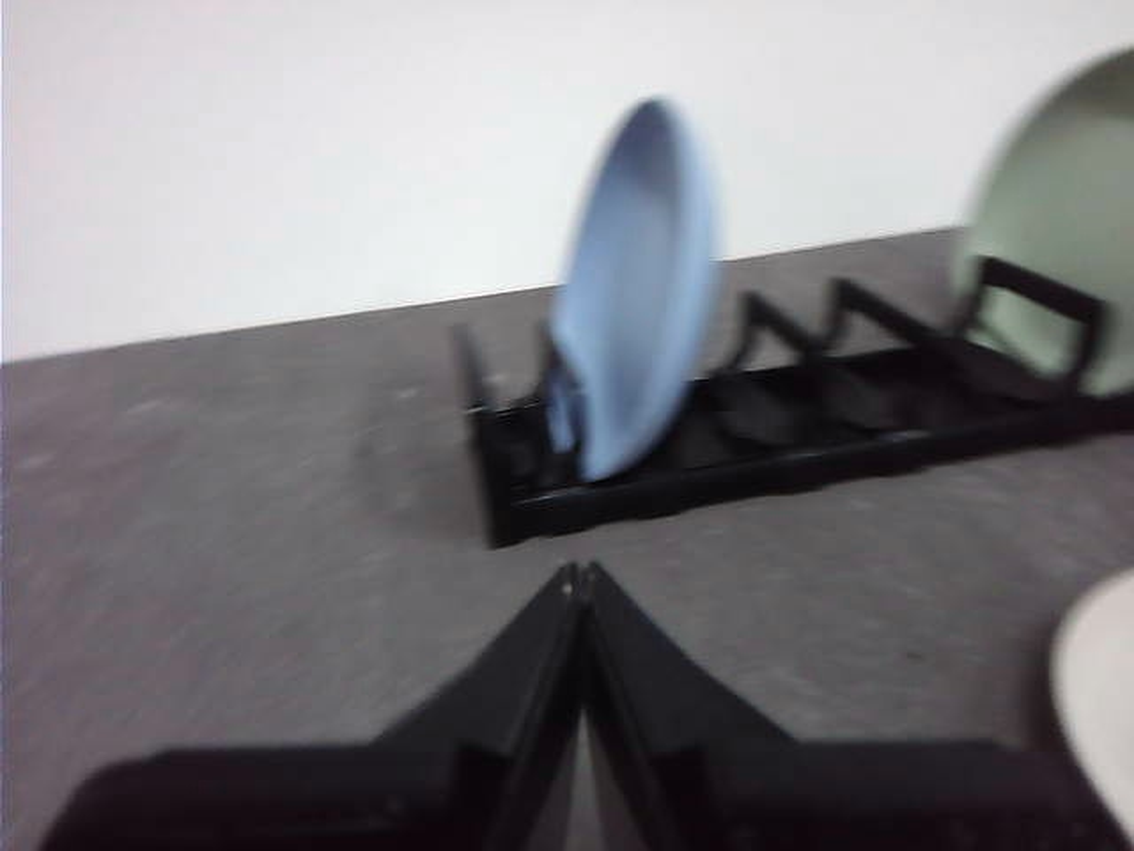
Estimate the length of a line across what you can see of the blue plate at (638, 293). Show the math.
Actual size ≈ 17.5 cm
Edge pixels: (589, 480), (680, 118)
Size in the image = √((680 − 589)² + (480 − 118)²) = 373 px
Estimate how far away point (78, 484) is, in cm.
48.3
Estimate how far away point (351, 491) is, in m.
0.457
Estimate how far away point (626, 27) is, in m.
0.677
